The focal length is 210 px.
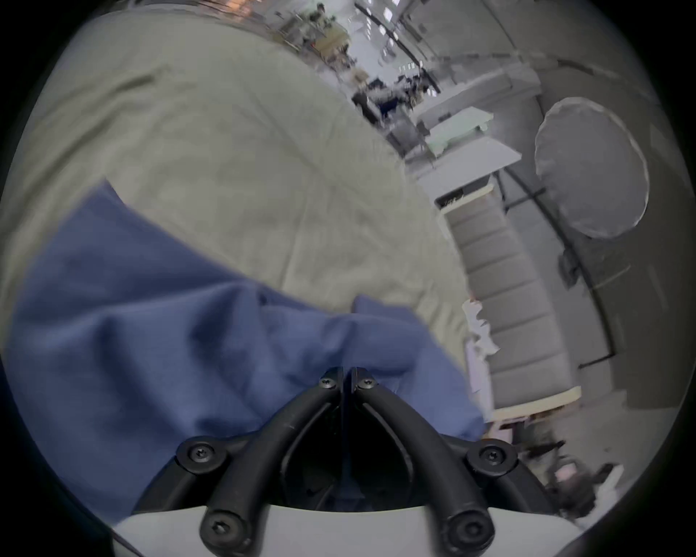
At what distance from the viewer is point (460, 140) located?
9.727 ft

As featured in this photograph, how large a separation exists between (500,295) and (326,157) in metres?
0.866

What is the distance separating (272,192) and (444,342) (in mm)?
395

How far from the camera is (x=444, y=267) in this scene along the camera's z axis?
1.981 feet

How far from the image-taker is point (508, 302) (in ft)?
2.289

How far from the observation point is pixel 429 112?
12.966ft

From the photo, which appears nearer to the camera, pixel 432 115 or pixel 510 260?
pixel 510 260

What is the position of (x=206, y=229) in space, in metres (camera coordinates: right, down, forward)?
(-0.090, -0.032, 0.109)

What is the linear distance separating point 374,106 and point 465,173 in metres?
2.085

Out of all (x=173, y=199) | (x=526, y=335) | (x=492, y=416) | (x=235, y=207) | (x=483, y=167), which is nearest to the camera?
(x=173, y=199)

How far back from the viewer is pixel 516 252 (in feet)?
2.447

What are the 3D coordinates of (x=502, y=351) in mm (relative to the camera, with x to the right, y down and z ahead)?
(614, 288, 637)

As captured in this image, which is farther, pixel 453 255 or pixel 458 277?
pixel 453 255

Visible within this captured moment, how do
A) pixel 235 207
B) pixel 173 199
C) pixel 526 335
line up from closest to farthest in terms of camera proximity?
pixel 173 199
pixel 235 207
pixel 526 335

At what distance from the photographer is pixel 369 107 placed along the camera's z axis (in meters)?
2.861

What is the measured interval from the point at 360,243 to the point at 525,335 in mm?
809

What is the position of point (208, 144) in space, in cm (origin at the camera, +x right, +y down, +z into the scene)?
(-11.7, -11.4, 12.3)

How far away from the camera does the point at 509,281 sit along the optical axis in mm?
726

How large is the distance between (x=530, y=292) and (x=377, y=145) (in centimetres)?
82.9

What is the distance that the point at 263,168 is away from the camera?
0.166 meters

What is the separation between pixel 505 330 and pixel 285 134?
0.936 metres

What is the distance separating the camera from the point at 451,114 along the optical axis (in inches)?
152.14

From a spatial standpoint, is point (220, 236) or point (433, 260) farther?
point (433, 260)
